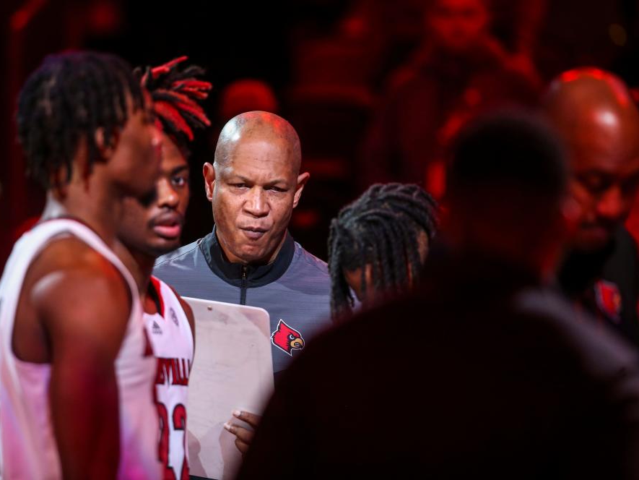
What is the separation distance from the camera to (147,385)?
14.4 feet

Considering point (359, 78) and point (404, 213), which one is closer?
point (404, 213)

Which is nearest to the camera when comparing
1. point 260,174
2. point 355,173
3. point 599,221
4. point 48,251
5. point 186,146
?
point 48,251

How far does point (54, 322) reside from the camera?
4.05 metres

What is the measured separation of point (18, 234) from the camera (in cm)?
1214

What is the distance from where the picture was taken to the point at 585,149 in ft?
16.2

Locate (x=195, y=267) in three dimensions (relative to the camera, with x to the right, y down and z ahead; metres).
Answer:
(-0.48, 0.11, 7.37)

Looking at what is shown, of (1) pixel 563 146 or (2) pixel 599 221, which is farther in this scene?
(2) pixel 599 221

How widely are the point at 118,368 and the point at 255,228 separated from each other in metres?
2.99

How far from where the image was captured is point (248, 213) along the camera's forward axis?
7.06 meters

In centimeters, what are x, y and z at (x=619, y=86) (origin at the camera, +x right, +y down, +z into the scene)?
(84, -43, 533)

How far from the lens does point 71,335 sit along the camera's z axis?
4.01 meters

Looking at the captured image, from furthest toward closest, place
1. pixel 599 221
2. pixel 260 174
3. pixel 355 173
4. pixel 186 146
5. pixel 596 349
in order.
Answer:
pixel 355 173
pixel 260 174
pixel 186 146
pixel 599 221
pixel 596 349

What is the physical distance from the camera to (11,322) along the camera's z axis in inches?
165

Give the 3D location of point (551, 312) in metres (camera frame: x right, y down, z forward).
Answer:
(0.41, 0.13, 3.34)

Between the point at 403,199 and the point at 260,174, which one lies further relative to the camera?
the point at 260,174

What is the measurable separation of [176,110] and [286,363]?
1.28 meters

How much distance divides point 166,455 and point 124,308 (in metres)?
0.74

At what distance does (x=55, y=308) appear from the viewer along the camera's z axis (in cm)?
405

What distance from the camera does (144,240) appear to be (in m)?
5.15

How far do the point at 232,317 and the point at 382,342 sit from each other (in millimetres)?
2905

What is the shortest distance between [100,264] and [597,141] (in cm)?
145

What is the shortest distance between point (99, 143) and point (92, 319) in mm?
569
